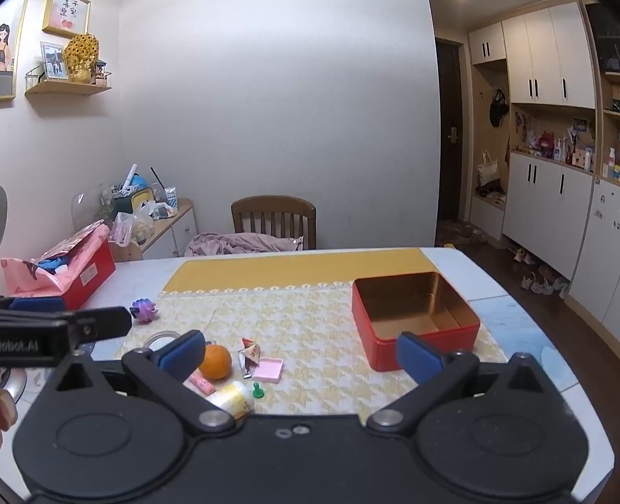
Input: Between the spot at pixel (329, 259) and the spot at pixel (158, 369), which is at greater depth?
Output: Between the spot at pixel (329, 259) and the spot at pixel (158, 369), the greater distance from the camera belongs to the spot at pixel (329, 259).
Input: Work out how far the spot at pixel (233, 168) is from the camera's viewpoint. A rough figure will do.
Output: The camera sees the spot at pixel (233, 168) at a depth of 1.4 metres.
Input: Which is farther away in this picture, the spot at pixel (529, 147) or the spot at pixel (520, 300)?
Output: From the camera's viewpoint, the farther of the spot at pixel (529, 147) and the spot at pixel (520, 300) is the spot at pixel (529, 147).
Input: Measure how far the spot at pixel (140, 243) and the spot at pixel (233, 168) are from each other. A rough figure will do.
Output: distance from the spot at pixel (140, 243) to the spot at pixel (233, 168) is roughly 0.6 metres
